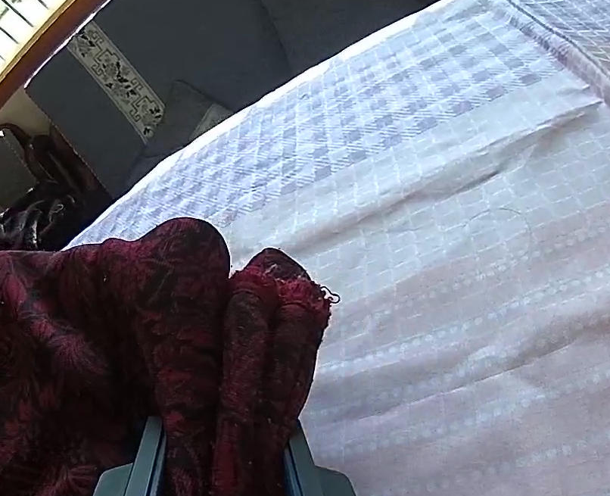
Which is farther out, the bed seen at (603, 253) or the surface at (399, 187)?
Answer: the surface at (399, 187)
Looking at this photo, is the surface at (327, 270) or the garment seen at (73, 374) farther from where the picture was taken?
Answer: the surface at (327, 270)
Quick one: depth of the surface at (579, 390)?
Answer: approximately 5.3 in
